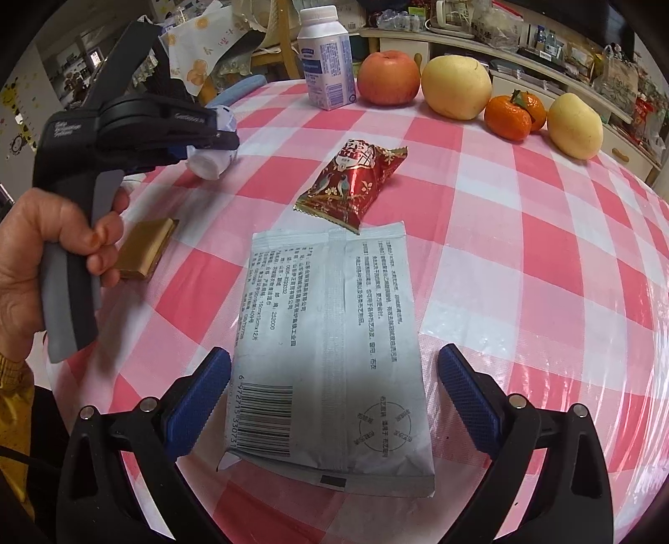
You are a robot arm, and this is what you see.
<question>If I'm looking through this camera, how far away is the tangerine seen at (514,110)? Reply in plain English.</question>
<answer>The depth is 0.172m.</answer>
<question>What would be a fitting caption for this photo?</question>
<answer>Two handheld grippers at work among snack packets and fruit.</answer>
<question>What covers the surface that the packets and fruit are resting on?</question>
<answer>A pink and white checked tablecloth</answer>
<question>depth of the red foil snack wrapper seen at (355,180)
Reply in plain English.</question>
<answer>Somewhere near 0.151m.</answer>
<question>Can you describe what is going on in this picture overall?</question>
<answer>A pale packet covered in printed text lies between two black gripper jaws with blue pads, with a shiny red packet and a small gold item nearby. On the left, a hand holds another black gripper tool that has a white object at its tip. A bottle and several pieces of fruit stand toward the back, with a cluttered room beyond.</answer>
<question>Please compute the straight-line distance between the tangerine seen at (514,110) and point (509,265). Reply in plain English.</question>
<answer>The distance is about 0.181m.</answer>
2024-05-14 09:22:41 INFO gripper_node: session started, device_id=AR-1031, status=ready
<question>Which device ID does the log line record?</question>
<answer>The log line records the device ID AR-1031.</answer>
